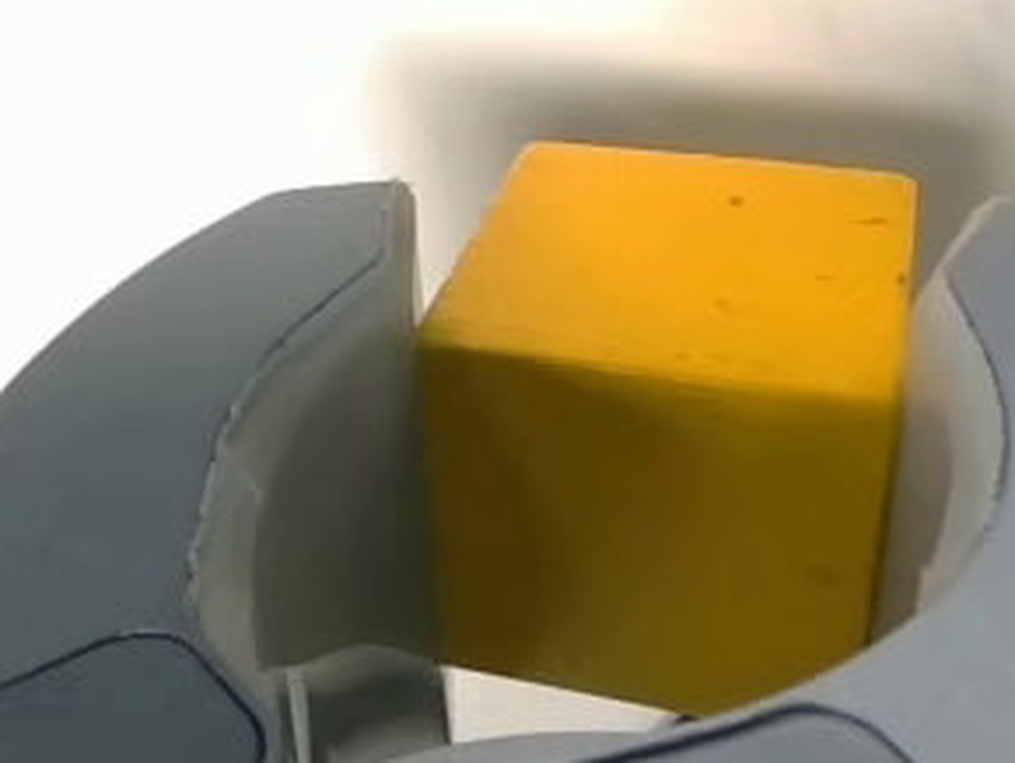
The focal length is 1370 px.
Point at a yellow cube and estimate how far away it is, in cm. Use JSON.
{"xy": [680, 425], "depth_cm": 10.6}
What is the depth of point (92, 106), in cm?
21.0
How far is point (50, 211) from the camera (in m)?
0.22
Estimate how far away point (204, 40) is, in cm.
19.9
